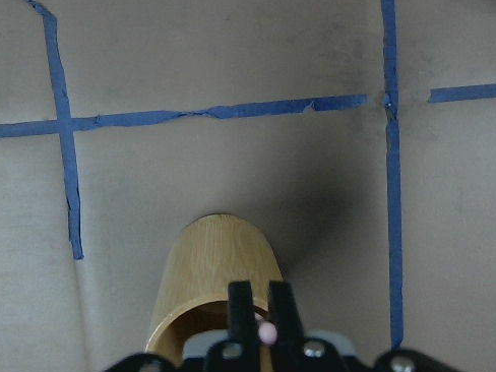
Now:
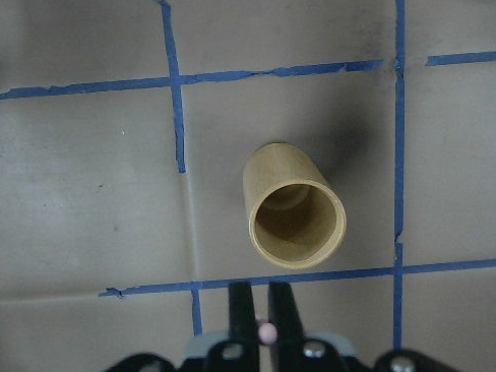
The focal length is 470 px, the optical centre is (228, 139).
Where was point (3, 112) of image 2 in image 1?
out of view
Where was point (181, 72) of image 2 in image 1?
[74, 113]
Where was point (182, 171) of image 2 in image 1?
[78, 256]
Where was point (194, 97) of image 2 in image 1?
[94, 148]
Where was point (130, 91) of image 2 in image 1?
[0, 141]
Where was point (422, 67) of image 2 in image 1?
[423, 105]
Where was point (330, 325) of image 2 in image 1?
out of view
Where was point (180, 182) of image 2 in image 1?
[76, 273]
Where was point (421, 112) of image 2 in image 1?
[424, 169]
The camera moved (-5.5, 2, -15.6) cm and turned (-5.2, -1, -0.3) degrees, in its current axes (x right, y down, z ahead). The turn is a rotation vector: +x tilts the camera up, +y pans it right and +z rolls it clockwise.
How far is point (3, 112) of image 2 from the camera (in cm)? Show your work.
In image 1: out of view, so can't triangulate
Estimated depth: about 49.9 cm
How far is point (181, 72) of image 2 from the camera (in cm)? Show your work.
In image 1: (74, 113)
Lens distortion: small
Corrected for the turn = (74, 113) rotated by (5.2, 1, 0.3) degrees = (82, 69)
Parallax in x = 82 - 181 = -99 px
Pixels from centre = 82 - 228 = -146 px
Depth = (focal length * move right - pixels from centre * move ahead) / parallax = (470 * (-5.5) - (-146) * (-15.6)) / (-99) = (-2585 - 2277.6) / (-99) = -4862.6 / (-99) = 49.1 cm
